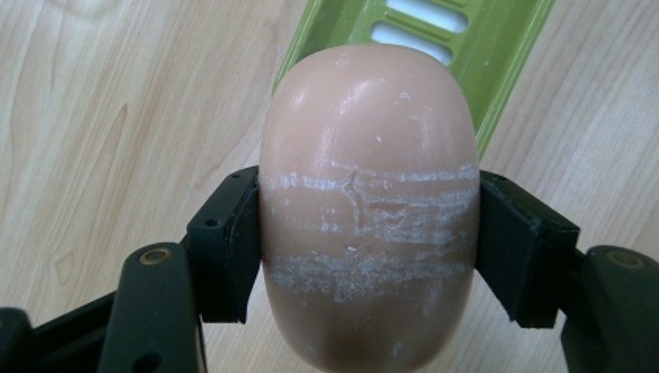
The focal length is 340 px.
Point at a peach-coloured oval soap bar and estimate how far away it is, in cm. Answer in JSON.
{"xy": [369, 174], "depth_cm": 6.9}
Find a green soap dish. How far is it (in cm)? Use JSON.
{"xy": [476, 34], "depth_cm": 15.4}
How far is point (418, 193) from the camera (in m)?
0.07
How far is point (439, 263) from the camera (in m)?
0.07
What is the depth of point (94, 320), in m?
0.06
